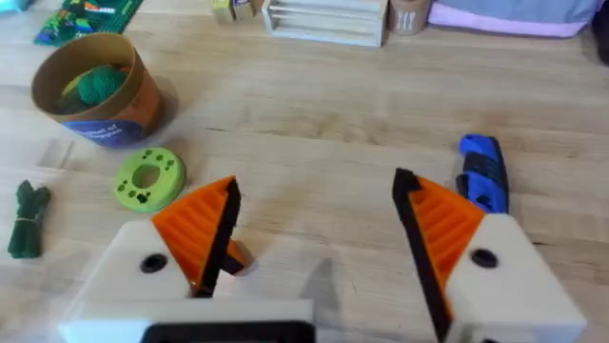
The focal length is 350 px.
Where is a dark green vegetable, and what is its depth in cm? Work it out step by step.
Position in the image: (29, 219)
Edges: (23, 258), (34, 189)
Size in the image = sqrt((34 - 23)^2 + (258 - 189)^2) = 70 px
Physical size ≈ 9.2 cm
Depth = focal length * physical size / size in the image = 350 * 9.2 / 70 = 46.0 cm
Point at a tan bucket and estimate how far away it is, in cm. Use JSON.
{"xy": [119, 118], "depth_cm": 44.5}
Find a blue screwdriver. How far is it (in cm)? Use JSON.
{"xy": [481, 173], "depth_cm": 38.9}
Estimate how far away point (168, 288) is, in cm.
10.8
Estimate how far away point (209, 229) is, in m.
0.140
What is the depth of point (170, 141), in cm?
50.1
